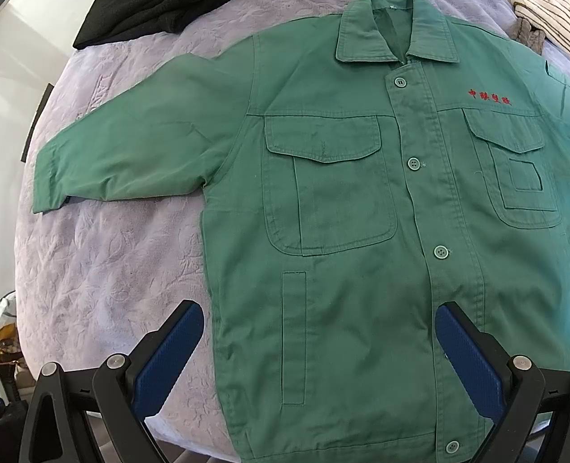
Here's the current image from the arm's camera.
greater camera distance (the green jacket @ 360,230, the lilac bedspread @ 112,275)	the lilac bedspread
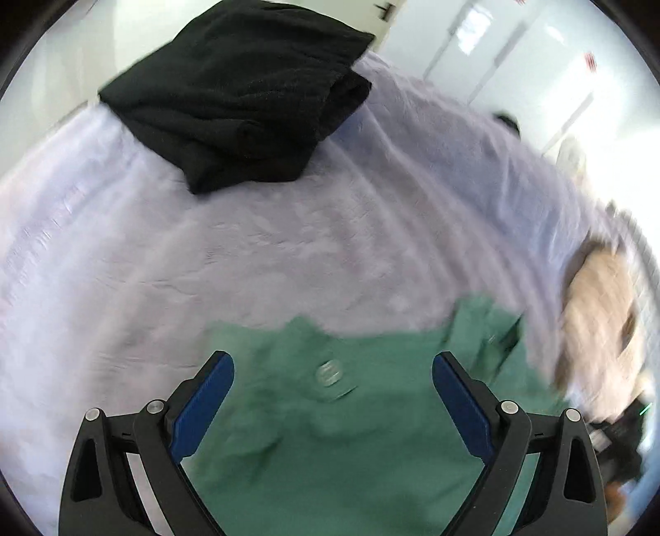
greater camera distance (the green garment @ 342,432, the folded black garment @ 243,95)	the folded black garment
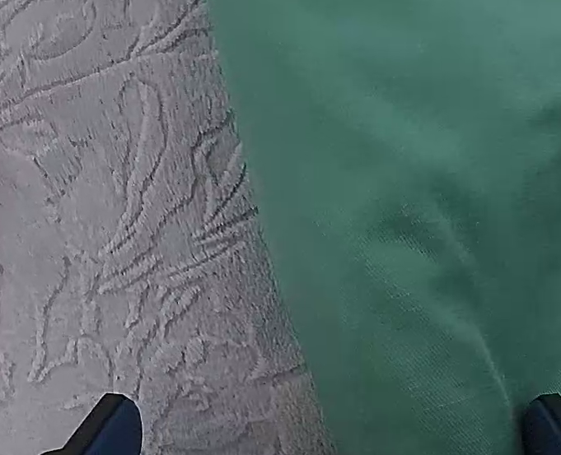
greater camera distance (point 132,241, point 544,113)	point 132,241
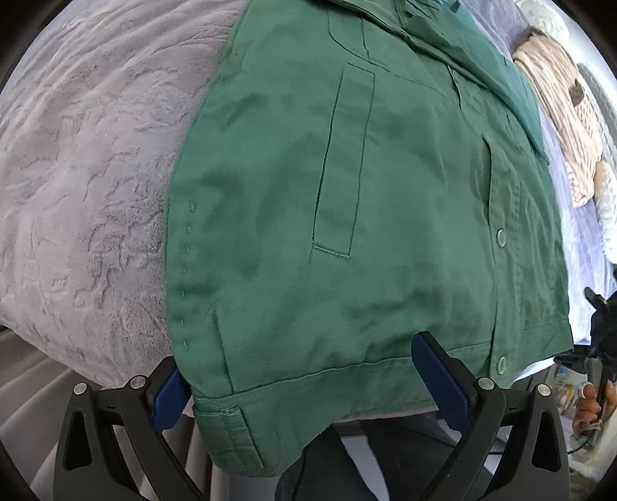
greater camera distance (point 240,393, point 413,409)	point 413,409
